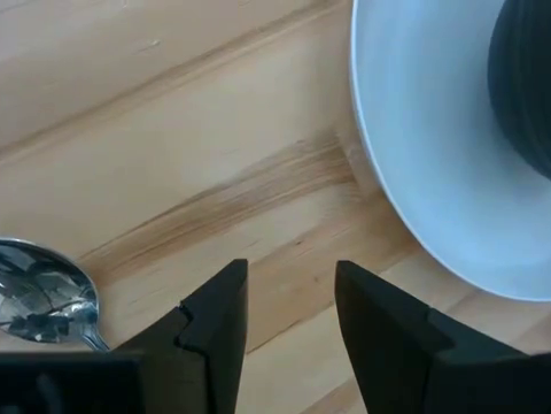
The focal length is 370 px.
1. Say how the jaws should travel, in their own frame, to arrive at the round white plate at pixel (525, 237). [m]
Right by 0.155 meters, down by 0.038 meters, forward by 0.113 meters
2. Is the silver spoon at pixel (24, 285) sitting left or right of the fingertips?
Left
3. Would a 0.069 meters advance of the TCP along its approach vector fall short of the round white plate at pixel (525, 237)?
Yes
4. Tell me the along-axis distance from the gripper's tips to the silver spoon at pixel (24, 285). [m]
0.042 meters
